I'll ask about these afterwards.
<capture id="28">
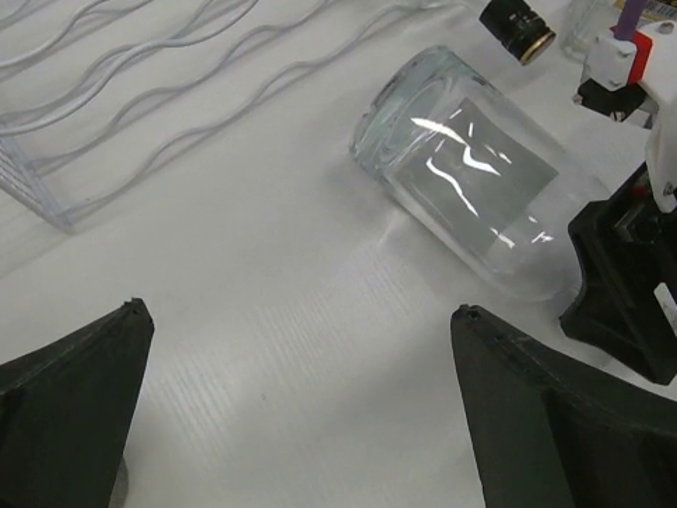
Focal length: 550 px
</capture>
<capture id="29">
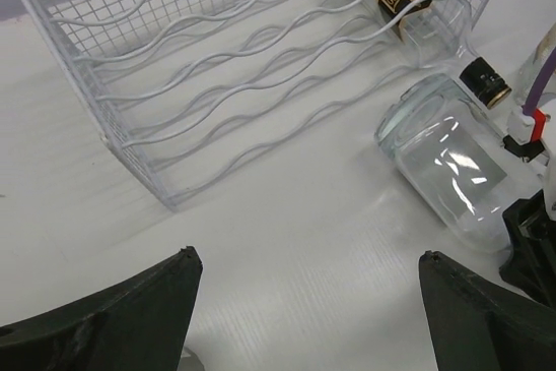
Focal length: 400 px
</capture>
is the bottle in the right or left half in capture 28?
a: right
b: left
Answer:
a
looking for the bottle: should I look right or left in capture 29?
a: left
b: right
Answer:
b
